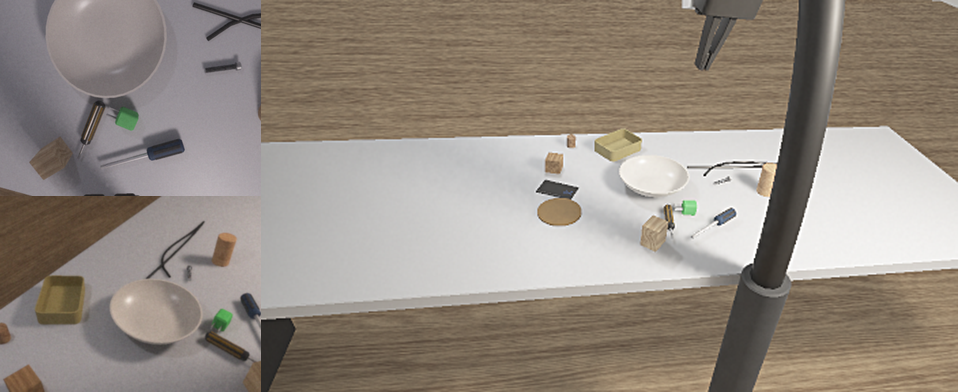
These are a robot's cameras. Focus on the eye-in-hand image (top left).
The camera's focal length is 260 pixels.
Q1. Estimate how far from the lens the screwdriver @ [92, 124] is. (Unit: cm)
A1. It's roughly 40.2 cm from the lens.

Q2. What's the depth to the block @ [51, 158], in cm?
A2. 38.4 cm or so.

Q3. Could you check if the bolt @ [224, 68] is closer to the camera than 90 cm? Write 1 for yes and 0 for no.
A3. 1

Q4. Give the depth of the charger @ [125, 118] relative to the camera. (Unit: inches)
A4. It's about 15.2 in away.

